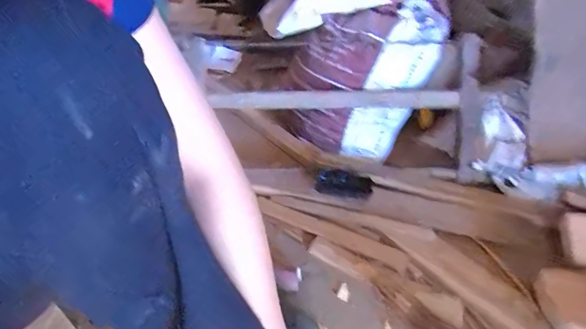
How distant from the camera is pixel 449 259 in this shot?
594 mm

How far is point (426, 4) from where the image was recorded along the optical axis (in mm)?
744

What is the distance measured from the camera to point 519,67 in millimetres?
899

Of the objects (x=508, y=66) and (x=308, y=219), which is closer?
(x=308, y=219)

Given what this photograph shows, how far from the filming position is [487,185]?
0.699 m

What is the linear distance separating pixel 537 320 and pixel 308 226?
0.385 m

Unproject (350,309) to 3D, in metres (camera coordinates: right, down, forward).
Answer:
(0.091, 0.228, 0.552)

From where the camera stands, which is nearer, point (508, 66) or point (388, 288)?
point (388, 288)

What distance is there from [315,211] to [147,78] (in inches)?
20.18

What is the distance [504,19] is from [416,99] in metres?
0.315

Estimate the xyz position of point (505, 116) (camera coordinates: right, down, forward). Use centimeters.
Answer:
(42.7, -9.6, 70.4)

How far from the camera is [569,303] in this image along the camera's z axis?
0.490 m

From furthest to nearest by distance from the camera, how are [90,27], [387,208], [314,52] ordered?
1. [314,52]
2. [387,208]
3. [90,27]

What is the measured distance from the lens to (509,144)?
2.245ft

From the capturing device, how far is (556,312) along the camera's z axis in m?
0.496

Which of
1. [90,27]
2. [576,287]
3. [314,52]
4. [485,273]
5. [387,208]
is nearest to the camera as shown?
[90,27]

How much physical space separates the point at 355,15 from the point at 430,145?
0.337 meters

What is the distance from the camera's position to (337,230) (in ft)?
2.214

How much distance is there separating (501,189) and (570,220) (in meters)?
0.134

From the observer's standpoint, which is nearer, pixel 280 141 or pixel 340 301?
pixel 340 301

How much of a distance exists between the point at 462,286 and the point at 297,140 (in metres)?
0.485

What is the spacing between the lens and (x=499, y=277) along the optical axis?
55.8 cm

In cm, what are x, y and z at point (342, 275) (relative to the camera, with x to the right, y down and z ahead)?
(8.4, 19.0, 59.9)
